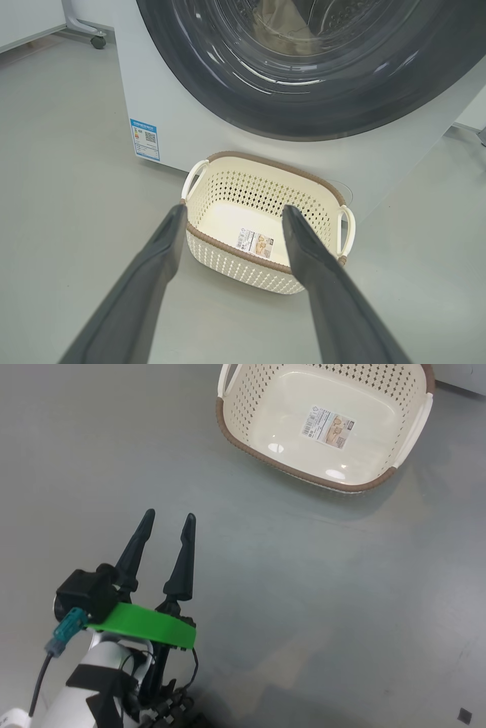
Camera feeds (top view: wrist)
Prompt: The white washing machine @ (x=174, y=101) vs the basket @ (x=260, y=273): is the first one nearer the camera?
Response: Nope

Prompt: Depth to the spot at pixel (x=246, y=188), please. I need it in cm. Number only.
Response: 57.7

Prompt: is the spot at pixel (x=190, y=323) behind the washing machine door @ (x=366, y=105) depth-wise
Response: Yep

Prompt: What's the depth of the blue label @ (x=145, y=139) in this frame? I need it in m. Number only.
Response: 0.587

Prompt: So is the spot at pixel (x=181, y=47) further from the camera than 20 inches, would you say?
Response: Nope

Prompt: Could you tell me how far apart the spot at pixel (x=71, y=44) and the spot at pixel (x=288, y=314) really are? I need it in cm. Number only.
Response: 142.5

